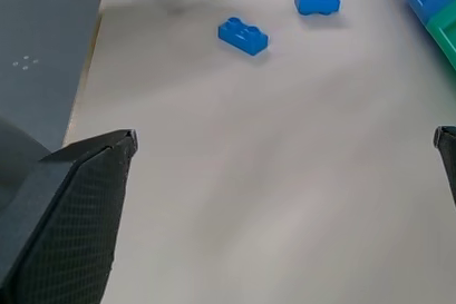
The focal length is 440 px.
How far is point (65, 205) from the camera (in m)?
0.067
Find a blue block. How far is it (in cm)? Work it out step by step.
Location: (241, 35)
Edge pixels: (221, 24), (265, 47)
Span in pixels = sqrt((265 - 221)^2 + (47 - 24)^2) = 50 px
Physical span ≈ 3.3 cm
Depth = focal length * physical span / span in pixels = 440 * 3.3 / 50 = 29.0 cm
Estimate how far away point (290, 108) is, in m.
0.241
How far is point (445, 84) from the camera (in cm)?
26.5
